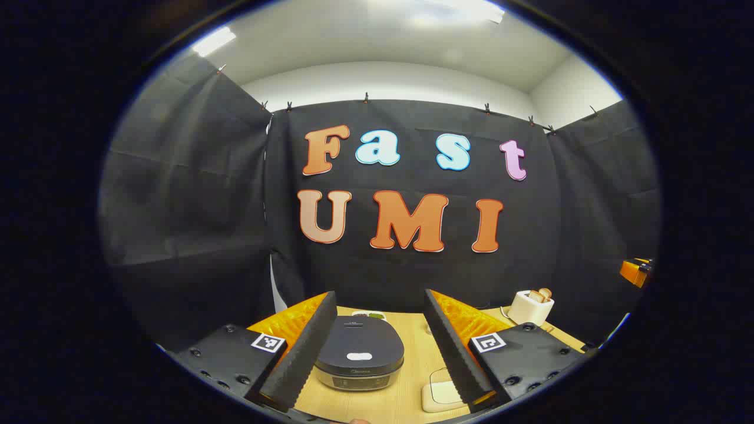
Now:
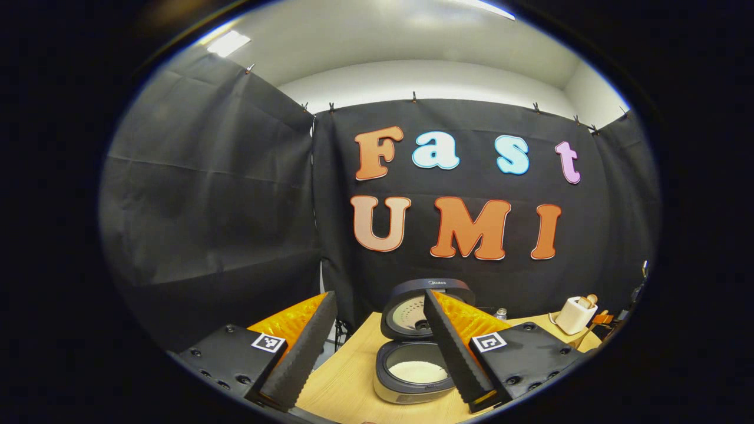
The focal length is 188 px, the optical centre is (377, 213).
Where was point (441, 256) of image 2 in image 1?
[380, 247]
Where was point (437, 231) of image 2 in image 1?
[376, 223]
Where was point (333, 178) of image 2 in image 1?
[284, 172]
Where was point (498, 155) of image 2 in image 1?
[438, 152]
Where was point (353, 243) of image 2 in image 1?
[299, 235]
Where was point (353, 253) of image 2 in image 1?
[301, 245]
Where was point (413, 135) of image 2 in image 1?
[359, 133]
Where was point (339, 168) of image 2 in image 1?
[289, 164]
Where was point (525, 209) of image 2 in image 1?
[463, 203]
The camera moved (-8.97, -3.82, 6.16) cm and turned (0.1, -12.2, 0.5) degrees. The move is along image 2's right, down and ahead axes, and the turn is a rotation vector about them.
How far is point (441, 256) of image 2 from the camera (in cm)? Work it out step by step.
Same point in image 1: (380, 247)
Lens distortion: too large to triangulate
Estimated depth ≈ 81.5 cm
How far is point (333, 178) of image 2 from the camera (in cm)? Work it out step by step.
Same point in image 1: (284, 172)
Lens distortion: too large to triangulate
Estimated depth ≈ 104.3 cm
